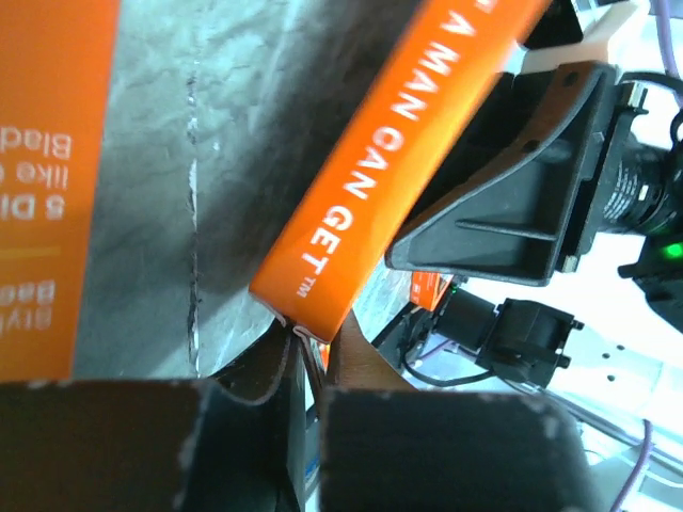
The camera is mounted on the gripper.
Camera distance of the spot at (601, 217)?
20.3 cm
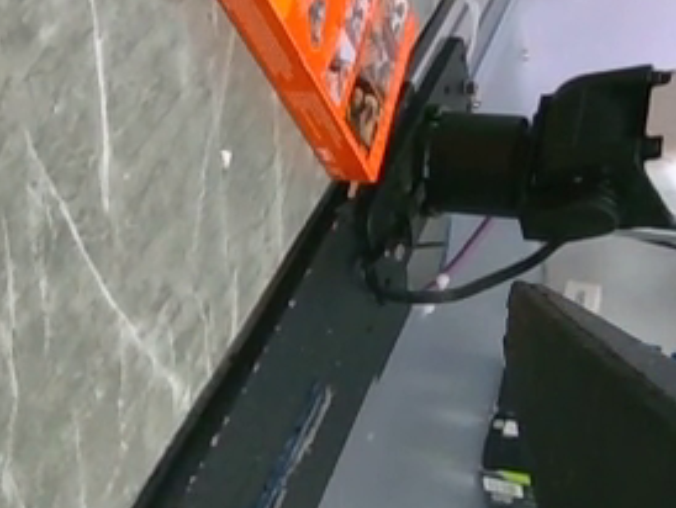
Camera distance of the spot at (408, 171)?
56.3 cm
